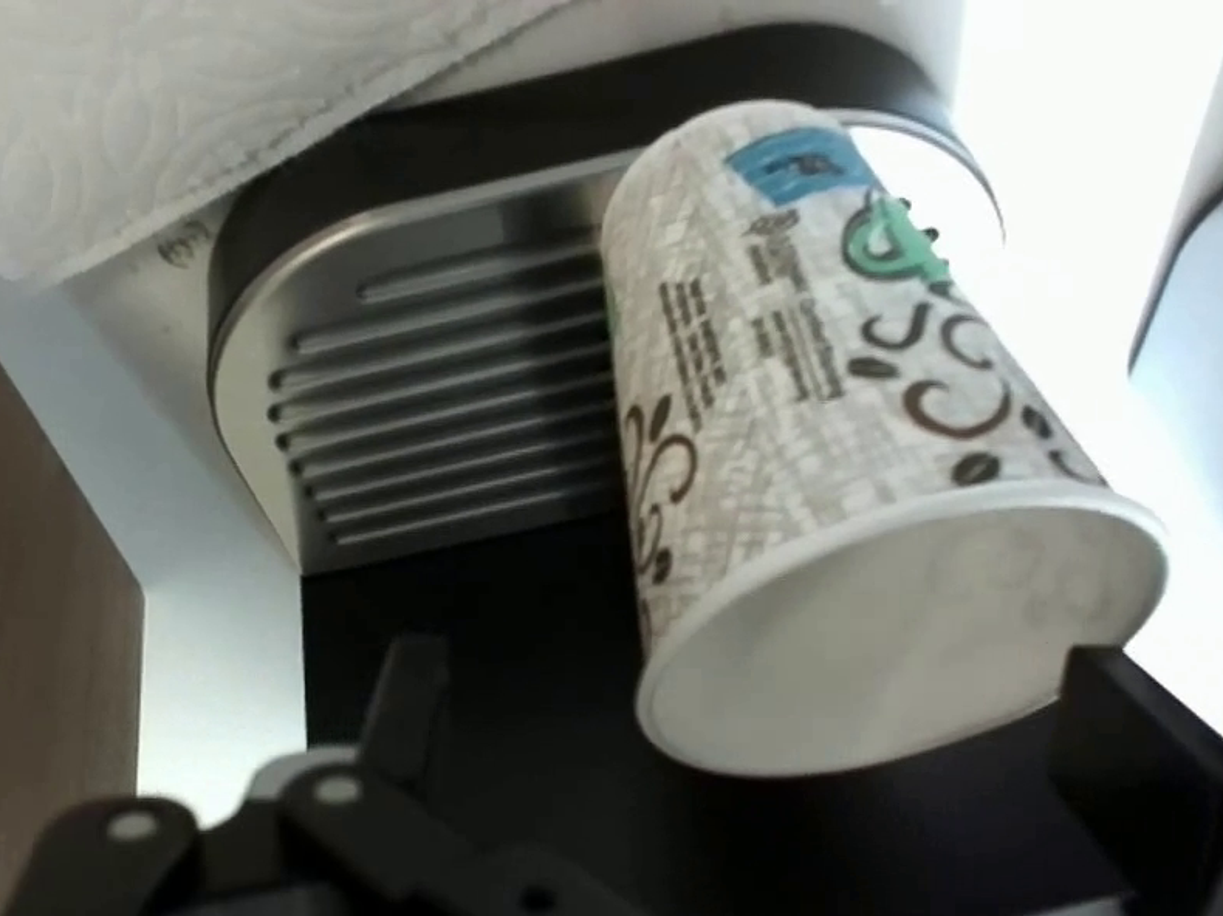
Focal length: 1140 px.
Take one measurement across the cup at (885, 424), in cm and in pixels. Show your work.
True span: about 11.7 cm
Opposite edges: (864, 156), (911, 756)
Span in the image = sqrt((911 - 864)^2 + (756 - 156)^2) = 602 px
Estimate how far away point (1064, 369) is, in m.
0.37
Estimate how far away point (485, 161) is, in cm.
24.3
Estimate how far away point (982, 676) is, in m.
0.22
